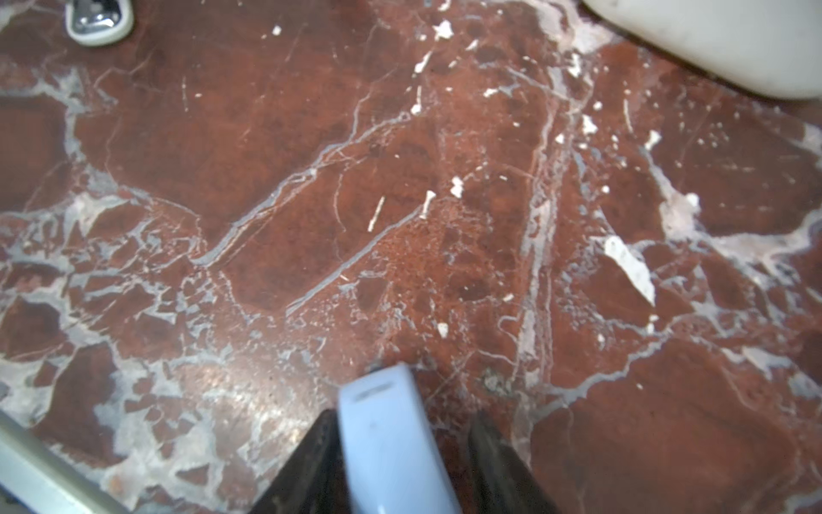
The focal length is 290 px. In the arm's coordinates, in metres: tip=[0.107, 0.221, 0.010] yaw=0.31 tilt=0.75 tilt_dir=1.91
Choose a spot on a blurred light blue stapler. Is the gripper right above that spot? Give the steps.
Blurred light blue stapler: pixel (391, 444)
Where the gripper would land: (397, 424)
Offset right in the picture ≈ 0.000 m
Offset up in the picture ≈ 0.002 m
Picture right, in the arm's axes = (cos(yaw), sin(yaw)) = (cos(0.31), sin(0.31)) = (0.952, 0.305)
Picture up, in the arm's axes = (-sin(yaw), cos(yaw)) = (-0.305, 0.952)
Move = offset right × picture right + offset up × picture up = 0.000 × (0.952, 0.305) + 0.002 × (-0.305, 0.952) = (-0.001, 0.002) m
Target = tip + move = (0.107, 0.221) + (-0.001, 0.002) = (0.106, 0.223) m
Length of the move = √((-0.001)² + 0.002²) = 0.002 m
Lined up (within 0.02 m)? 0.002 < 0.02, so yes
